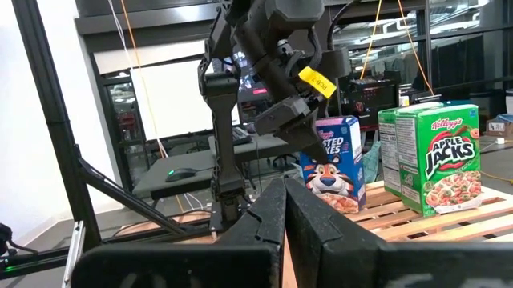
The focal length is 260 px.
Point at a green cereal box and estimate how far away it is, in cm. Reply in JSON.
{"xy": [437, 132], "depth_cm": 29.0}
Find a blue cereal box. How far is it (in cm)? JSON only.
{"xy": [333, 179], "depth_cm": 34.2}
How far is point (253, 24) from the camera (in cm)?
30.6
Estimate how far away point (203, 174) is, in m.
1.11
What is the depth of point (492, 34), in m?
4.34
